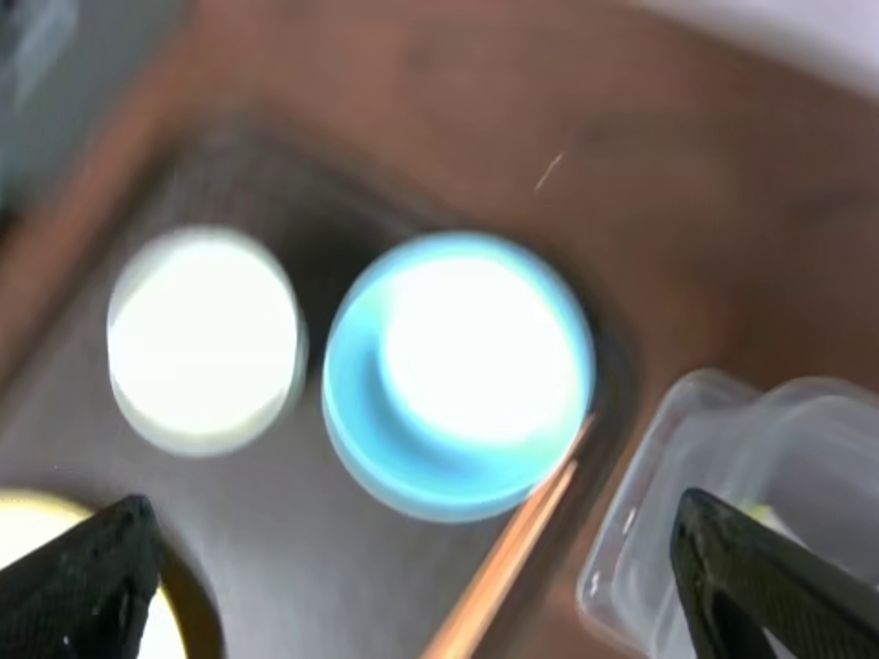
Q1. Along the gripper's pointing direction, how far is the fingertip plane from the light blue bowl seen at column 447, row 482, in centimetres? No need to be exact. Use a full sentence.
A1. The along-axis distance from the fingertips to the light blue bowl seen at column 447, row 482 works out to 17 cm.

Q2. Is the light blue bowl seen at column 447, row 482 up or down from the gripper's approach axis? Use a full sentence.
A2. To aim directly at the light blue bowl seen at column 447, row 482, the end effector must shift, in its own frame, down.

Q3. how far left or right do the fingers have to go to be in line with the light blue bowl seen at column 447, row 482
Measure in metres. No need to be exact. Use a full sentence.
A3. Laterally, the light blue bowl seen at column 447, row 482 lies away from the gripper tips by 0.02 m right.

